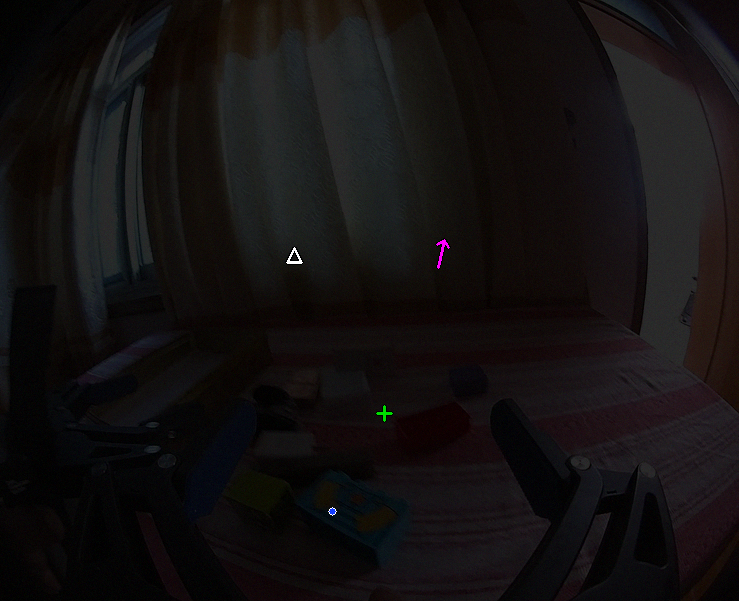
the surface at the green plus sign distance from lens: 0.288m
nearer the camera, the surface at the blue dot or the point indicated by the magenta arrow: the surface at the blue dot
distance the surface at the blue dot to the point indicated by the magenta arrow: 0.514m
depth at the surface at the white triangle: 0.604m
